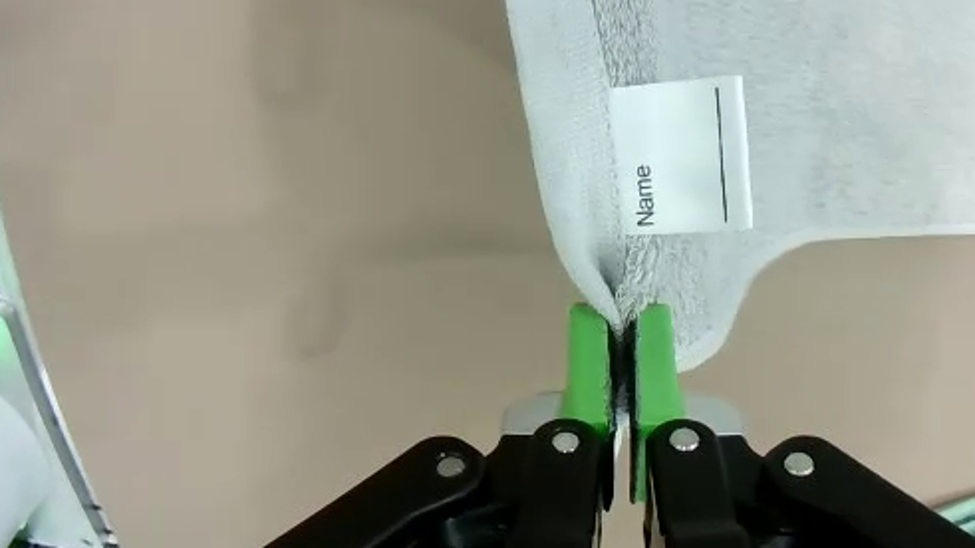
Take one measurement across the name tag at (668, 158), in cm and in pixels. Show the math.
Actual size ≈ 2.5 cm
Edges: (616, 164), (748, 151)
Size in pixels = √((748 - 616)² + (164 - 151)²) = 133 px
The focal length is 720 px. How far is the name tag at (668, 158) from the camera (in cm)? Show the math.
Distance from the camera = focal length · actual size / size in pixels = 720 · 2.5 / 133 = 13.5 cm
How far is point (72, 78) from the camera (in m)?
0.197
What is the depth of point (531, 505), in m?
0.090
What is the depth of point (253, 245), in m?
0.233
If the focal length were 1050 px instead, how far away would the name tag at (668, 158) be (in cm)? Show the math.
Distance from the camera = focal length · actual size / size in pixels = 1050 · 2.5 / 133 = 19.7 cm
